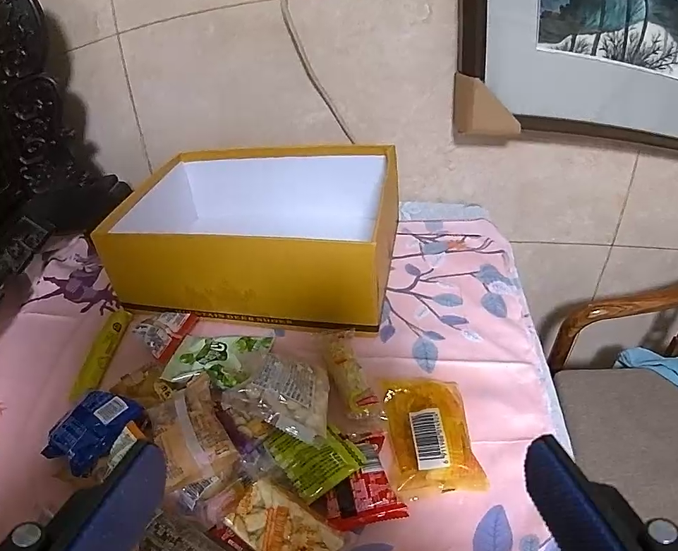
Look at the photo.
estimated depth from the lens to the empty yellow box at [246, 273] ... 17 inches
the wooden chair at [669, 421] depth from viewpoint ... 22 inches
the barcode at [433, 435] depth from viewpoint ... 12 inches
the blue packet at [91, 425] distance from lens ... 13 inches
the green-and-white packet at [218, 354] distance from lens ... 17 inches
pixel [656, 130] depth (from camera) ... 20 inches
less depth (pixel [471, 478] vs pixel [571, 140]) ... Pixel [471, 478]
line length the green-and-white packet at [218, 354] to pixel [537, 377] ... 13 inches
